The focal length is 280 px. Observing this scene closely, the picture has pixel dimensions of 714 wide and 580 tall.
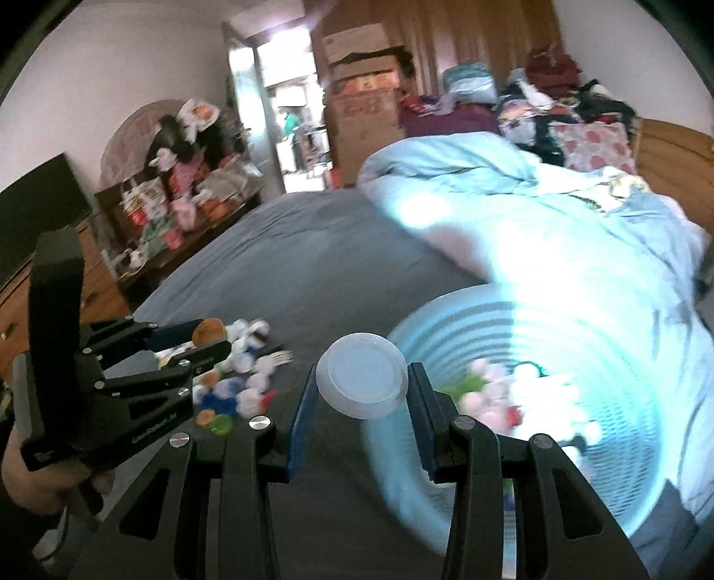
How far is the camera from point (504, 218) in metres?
0.56

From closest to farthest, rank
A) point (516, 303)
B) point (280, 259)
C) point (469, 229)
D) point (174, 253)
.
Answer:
point (516, 303) → point (469, 229) → point (280, 259) → point (174, 253)

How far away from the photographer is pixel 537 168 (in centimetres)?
73.6

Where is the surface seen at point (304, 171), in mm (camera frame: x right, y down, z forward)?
(-892, -2183, 4203)

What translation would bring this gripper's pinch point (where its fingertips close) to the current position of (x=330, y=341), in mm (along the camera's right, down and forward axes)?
(-46, 29, 314)

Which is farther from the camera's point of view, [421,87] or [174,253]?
[421,87]

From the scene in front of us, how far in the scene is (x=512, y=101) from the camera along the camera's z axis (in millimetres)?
1090

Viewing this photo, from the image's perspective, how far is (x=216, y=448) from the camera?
68 mm

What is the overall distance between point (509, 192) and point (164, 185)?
187.0cm

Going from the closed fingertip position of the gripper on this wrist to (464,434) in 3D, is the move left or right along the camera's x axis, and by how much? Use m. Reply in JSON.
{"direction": "right", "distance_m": 0.031}

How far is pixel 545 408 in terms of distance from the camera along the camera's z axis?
0.862ft

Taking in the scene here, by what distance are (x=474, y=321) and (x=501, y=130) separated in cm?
153.1

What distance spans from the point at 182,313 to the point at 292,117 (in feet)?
15.66

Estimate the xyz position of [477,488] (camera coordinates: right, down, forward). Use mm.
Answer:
(29, 45, 50)

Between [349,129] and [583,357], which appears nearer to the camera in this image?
[583,357]

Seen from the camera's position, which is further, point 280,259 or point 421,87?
point 421,87

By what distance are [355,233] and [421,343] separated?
0.54m

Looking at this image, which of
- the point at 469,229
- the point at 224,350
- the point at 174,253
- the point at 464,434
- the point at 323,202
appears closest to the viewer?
the point at 464,434

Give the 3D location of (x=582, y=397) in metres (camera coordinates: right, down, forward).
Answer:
(0.304, 0.131, 0.262)

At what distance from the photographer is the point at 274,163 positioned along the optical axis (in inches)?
98.23

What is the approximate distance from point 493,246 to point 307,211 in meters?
0.73

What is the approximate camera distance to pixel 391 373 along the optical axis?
0.12 m

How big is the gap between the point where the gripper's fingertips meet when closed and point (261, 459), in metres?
0.07

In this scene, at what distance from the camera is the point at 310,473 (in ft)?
0.86

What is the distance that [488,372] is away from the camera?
0.33 m

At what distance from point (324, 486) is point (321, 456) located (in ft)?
0.12

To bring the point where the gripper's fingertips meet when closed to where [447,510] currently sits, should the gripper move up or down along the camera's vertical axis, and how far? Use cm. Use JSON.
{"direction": "down", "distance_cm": 16.9}
